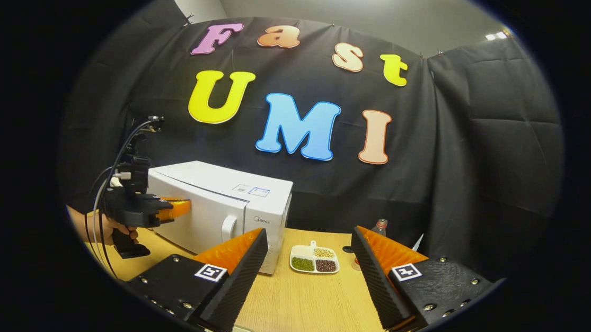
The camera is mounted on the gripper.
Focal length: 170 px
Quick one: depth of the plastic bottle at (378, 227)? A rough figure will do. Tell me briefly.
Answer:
Roughly 0.38 metres.
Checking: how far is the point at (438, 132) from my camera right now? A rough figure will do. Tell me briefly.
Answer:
0.64 metres or so.
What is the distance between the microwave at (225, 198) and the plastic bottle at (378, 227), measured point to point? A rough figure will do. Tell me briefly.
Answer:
Roughly 0.38 metres.
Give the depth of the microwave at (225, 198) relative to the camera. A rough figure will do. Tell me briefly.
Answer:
About 0.32 metres.
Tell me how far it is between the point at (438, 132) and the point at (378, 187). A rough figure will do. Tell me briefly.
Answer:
Looks like 0.48 metres.
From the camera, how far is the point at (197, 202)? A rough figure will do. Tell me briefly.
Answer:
0.31 metres from the camera.
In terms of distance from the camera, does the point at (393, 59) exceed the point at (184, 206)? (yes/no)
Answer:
Yes.
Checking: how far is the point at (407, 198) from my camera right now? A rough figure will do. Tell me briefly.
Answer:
0.71 metres.
